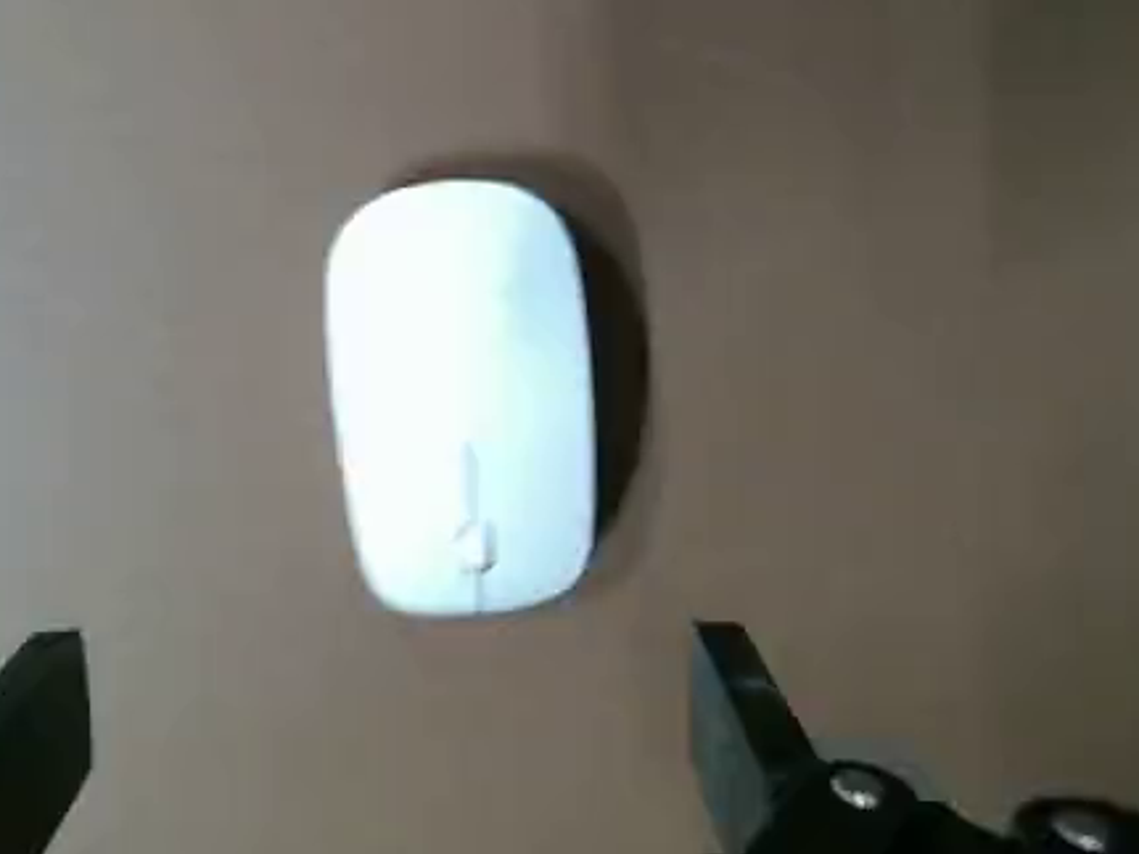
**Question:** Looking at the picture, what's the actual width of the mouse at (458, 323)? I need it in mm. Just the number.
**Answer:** 61

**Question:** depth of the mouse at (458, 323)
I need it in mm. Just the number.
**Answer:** 230

